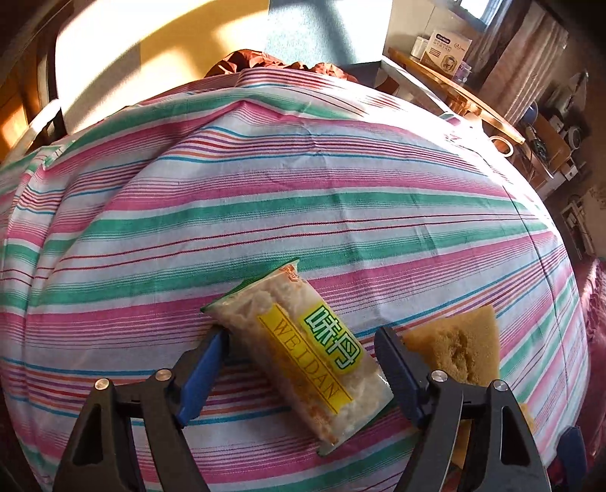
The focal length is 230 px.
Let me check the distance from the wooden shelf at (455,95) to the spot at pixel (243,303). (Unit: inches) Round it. 32 in.
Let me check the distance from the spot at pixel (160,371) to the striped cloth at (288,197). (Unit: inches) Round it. 5 in.
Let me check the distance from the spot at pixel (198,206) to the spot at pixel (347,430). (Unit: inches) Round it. 6 in.
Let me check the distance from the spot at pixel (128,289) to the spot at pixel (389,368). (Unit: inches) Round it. 6 in.
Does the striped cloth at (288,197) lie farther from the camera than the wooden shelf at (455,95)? Nope.
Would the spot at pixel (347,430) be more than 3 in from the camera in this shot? Yep.
